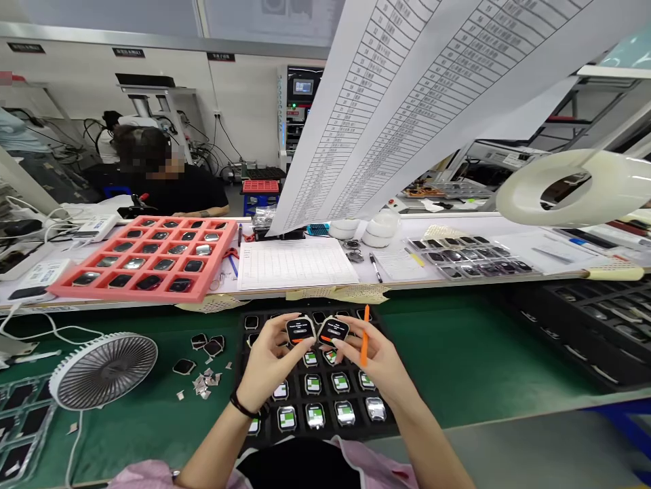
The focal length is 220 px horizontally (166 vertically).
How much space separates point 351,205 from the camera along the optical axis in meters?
0.336

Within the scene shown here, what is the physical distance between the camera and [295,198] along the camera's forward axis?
0.750 ft

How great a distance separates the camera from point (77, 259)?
0.449m

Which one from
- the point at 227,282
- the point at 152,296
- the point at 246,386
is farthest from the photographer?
the point at 227,282

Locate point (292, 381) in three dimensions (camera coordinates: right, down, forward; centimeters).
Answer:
(-8.2, 44.2, 51.3)

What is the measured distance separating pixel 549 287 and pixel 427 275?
1.691 feet

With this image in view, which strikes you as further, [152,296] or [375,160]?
[152,296]

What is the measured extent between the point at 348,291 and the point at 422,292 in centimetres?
34.8

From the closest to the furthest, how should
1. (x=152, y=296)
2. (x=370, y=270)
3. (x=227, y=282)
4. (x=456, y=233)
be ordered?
(x=152, y=296)
(x=227, y=282)
(x=370, y=270)
(x=456, y=233)

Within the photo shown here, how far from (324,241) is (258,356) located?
1.598 feet

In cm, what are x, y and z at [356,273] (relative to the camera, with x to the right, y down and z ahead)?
(7.8, 10.1, 58.7)

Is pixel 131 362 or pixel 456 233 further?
pixel 456 233

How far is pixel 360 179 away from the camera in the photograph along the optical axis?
290mm

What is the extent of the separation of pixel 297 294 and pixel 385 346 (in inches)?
11.24

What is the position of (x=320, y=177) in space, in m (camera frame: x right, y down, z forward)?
(-0.006, -0.095, 0.232)

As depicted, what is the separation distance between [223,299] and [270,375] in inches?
12.45

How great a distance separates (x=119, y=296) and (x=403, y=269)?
26.75 inches

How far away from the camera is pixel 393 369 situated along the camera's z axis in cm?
26.5

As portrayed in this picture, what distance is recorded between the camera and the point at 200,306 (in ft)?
1.667

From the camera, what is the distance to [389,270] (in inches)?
24.48

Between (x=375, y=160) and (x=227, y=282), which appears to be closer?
(x=375, y=160)

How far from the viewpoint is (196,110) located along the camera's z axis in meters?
2.268

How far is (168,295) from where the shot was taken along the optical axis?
411 millimetres
